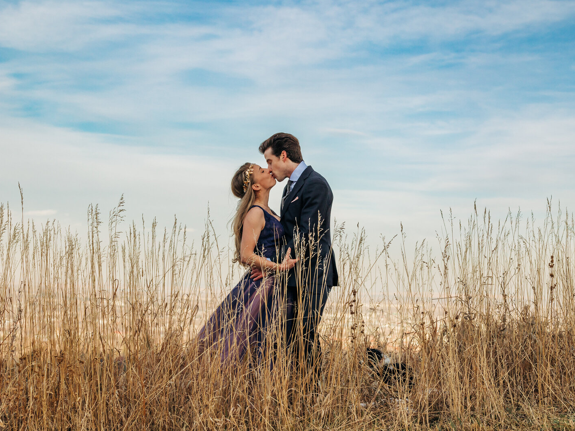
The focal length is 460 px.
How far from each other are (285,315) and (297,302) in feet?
0.69

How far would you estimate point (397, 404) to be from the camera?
2756 millimetres

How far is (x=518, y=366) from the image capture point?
331 cm

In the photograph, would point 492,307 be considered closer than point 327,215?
No

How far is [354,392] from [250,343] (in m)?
0.68

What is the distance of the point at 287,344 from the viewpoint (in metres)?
2.78

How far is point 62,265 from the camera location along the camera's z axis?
2.96 meters

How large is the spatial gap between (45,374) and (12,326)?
46cm

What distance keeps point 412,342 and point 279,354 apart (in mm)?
1086

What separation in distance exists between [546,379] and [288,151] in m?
2.40

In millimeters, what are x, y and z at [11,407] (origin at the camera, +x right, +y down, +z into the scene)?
(-1488, 1035, 2495)

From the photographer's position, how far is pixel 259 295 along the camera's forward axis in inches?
113

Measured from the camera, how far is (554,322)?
3492 millimetres

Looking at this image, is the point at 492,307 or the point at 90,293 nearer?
the point at 90,293

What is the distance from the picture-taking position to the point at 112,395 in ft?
8.29

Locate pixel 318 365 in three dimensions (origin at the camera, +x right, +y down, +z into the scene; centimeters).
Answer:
(18, 89, 273)

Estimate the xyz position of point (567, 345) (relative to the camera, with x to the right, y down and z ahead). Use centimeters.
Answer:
(203, 95, 335)

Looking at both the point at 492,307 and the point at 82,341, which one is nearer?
the point at 82,341

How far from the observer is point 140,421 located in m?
2.48

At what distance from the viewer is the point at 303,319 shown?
109 inches

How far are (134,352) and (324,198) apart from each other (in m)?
1.41
